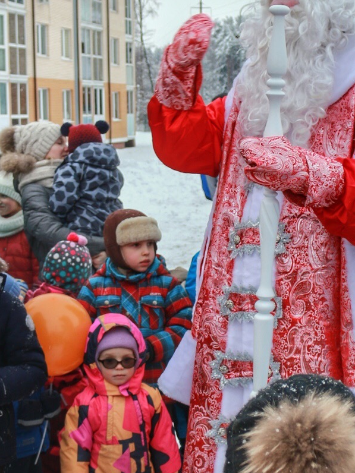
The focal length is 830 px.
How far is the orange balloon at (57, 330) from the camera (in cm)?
341.6
